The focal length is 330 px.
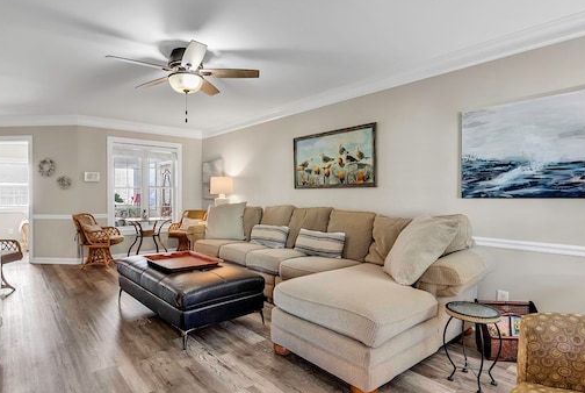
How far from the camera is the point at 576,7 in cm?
244

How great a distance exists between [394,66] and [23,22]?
3178 millimetres

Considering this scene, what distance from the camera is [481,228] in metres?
3.06

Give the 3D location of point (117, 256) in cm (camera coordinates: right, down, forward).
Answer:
(-308, 105, 561)

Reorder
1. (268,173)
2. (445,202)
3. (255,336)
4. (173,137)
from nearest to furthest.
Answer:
(255,336), (445,202), (268,173), (173,137)

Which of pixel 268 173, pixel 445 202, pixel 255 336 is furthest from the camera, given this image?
pixel 268 173

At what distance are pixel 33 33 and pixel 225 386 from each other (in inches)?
116

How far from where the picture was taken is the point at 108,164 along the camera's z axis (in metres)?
5.53

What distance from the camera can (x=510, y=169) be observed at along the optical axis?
2873mm

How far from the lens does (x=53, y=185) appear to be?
17.0ft

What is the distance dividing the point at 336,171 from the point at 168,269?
235 cm

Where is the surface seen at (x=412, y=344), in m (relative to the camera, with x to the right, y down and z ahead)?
(0.74, 0.92, 2.16)

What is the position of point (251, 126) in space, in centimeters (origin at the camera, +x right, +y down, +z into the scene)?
(-70, -116, 548)

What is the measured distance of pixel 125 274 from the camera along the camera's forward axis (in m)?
3.11

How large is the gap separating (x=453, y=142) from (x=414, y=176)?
0.47 metres

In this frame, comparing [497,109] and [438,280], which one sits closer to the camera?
[438,280]

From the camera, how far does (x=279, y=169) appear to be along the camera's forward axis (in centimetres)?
503

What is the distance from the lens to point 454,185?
3.22 meters

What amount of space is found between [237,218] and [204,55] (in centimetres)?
245

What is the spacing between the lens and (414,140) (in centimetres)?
349

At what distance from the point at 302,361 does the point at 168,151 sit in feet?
16.6

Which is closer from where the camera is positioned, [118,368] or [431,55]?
[118,368]

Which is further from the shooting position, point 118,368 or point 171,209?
point 171,209
